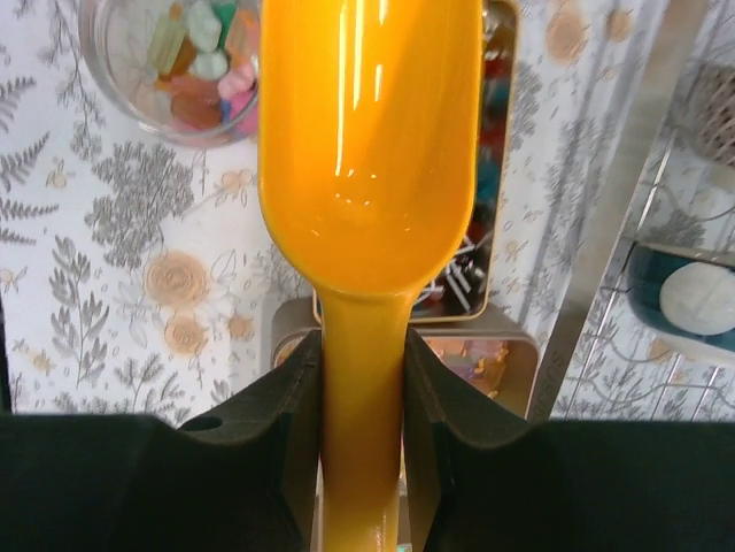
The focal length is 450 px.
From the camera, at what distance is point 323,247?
0.372 feet

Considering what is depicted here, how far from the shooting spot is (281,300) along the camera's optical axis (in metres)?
0.325

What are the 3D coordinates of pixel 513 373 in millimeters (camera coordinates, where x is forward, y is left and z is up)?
(343, -111, -70)

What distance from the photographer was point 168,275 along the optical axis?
0.305 metres

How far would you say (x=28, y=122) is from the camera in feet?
0.856

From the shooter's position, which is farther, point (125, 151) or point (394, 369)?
point (125, 151)

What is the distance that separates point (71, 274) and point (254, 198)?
0.425 feet

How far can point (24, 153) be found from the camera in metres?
0.266

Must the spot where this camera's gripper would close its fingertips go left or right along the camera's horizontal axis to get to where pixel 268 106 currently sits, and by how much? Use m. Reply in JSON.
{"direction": "left", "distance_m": 0.021}

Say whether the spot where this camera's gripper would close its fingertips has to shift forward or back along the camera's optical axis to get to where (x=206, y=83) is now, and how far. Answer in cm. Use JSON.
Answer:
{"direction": "forward", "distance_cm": 9.6}

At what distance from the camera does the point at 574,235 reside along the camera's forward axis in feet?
1.146

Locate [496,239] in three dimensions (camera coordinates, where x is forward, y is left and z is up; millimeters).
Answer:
(339, -97, 31)

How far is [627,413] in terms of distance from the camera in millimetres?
422

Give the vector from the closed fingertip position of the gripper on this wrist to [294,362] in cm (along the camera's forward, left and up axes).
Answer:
(-3.9, 1.6, -0.1)

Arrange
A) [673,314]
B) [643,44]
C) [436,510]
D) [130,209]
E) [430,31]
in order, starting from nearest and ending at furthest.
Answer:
[436,510] → [430,31] → [673,314] → [130,209] → [643,44]

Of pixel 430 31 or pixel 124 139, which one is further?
pixel 124 139

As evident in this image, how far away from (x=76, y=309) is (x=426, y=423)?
0.306 metres

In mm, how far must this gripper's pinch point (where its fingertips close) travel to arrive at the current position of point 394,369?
33

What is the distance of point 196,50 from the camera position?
23.7 cm

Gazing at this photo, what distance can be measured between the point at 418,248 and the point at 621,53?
293 mm

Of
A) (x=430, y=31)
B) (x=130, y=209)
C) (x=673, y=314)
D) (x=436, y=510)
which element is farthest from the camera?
(x=130, y=209)

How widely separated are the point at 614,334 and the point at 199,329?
0.342 meters

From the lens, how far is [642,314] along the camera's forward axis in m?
0.291

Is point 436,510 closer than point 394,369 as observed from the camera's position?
Yes

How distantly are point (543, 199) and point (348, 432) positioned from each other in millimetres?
274

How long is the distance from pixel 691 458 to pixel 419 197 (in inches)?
3.62

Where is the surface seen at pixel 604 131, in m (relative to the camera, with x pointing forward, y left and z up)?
(0.325, -0.172, 0.109)
